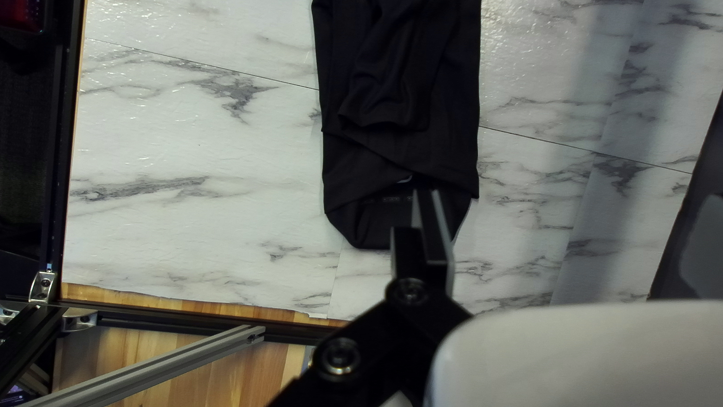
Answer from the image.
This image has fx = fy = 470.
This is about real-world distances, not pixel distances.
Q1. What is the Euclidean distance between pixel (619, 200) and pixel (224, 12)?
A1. About 0.552 metres

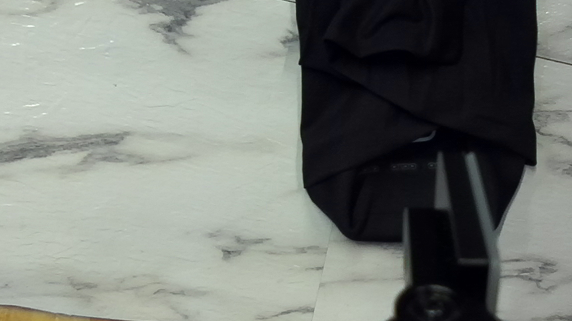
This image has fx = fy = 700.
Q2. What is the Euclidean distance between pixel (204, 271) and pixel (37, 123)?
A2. About 0.169 metres

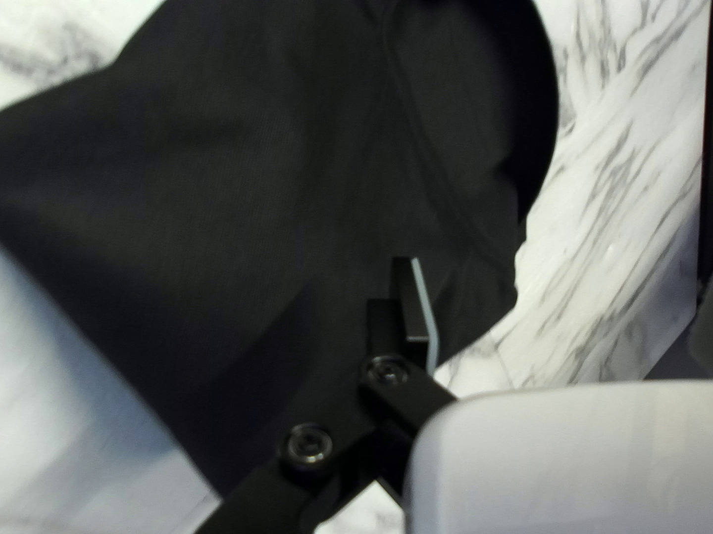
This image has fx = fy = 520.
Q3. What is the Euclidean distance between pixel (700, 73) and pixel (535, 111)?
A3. About 0.293 metres

